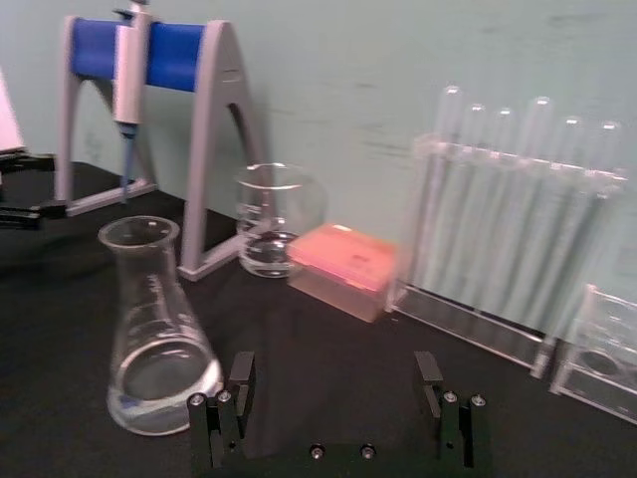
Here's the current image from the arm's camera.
<question>Find which of the point at 258,75 and the point at 406,444 lies farther from the camera.</question>
<answer>point at 258,75</answer>
<question>which one is more distant the point at 434,147 or the point at 206,221</question>
<answer>point at 206,221</answer>
<question>Is the camera closer to the point at 621,455 than to the point at 473,177?</question>
<answer>yes</answer>
